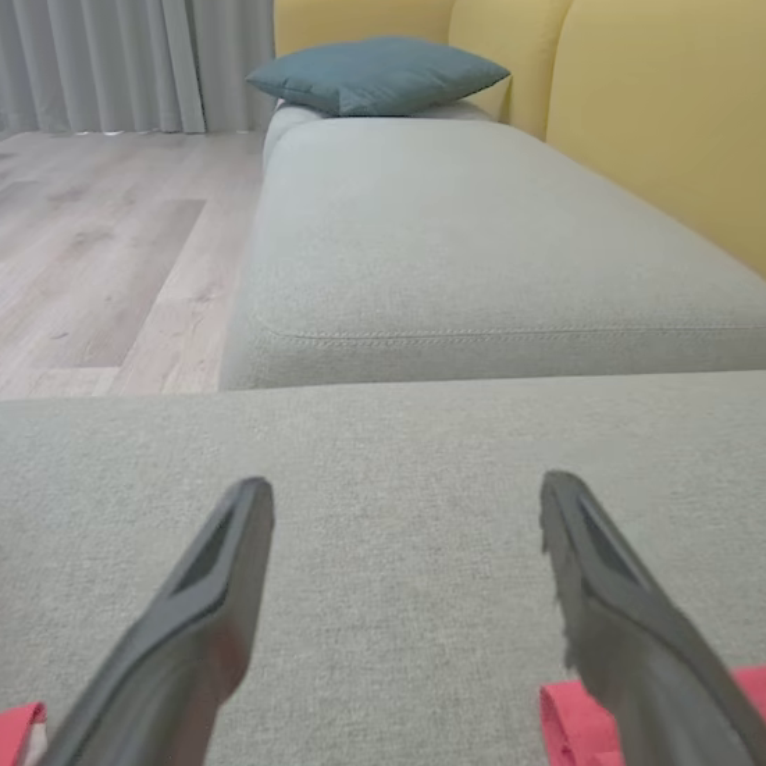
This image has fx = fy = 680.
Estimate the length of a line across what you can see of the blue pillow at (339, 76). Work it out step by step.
Physical size ≈ 64.8 cm
Edge pixels: (249, 76), (505, 76)
Size in pixels = 505 − 249 = 256 px
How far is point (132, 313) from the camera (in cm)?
145.7
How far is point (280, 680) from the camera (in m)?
0.228
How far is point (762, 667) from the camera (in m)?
0.227
